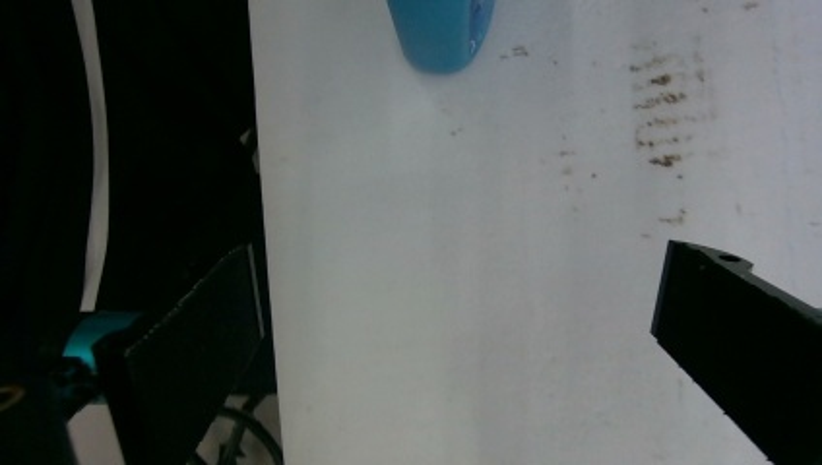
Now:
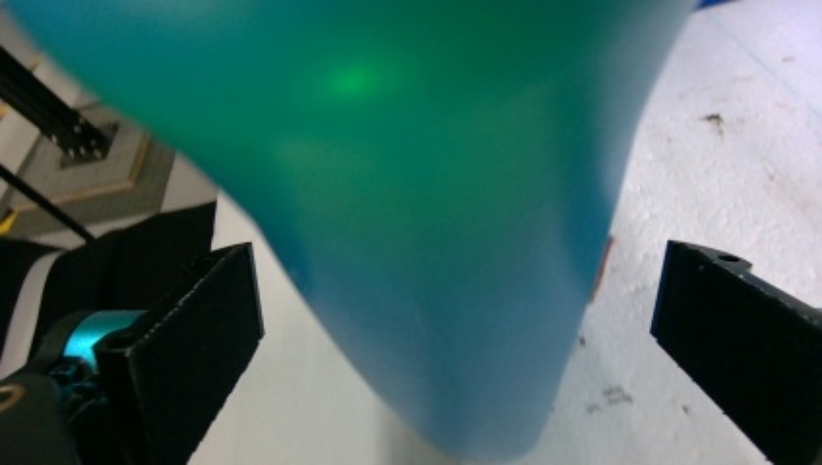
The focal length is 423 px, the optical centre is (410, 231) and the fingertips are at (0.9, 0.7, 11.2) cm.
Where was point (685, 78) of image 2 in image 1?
out of view
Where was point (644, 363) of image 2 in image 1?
[541, 35]
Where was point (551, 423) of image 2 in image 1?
[478, 62]
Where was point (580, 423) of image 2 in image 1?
[494, 63]
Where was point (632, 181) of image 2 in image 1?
out of view
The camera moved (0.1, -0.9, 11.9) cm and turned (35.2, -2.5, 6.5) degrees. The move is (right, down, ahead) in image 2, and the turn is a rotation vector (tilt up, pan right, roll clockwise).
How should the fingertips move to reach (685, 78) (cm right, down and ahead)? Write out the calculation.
In image 1: out of view, so can't triangulate
Depth ≈ 21.7 cm
Right of the camera ≈ 14.3 cm
Down from the camera ≈ -8.0 cm
From the fingertips = (right, down, depth) - fingertips = (14.3, -8.0, 21.7) - (0.9, 0.7, 11.2) = (13.4, -8.7, 10.5) cm
Is that point where the fingertips would close? no
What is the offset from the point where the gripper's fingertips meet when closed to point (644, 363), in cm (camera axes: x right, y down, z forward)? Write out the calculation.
In image 1: (541, 35)
Lens distortion: small
With the camera's turn undone = (541, 35) rotated by (-35.2, 2.5, -6.5) degrees = (542, 293)
Parallax in x = 542 - 644 = -102 px
Pixels from centre = 542 - 410 = 132 px
Depth = (focal length × move right - pixels from centre × move ahead) / parallax = (423 × 0.1 - 132 × 11.9) / (-102) = (42.3 - 1570.8) / (-102) = -1528.5 / (-102) = 15.0 cm
Right of the camera = (x - centre x) × depth / focal length = (644 - 410) × 15.0 / 423 = 8.3 cm
Down from the camera = (y - centre y) × depth / focal length = (363 - 231) × 15.0 / 423 = 4.7 cm
From the fingertips = (right, down, depth) - fingertips = (8.3, 4.7, 15.0) - (0.9, 0.7, 11.2) = (7.4, 4.0, 3.8) cm
Is that point where the fingertips would close? no
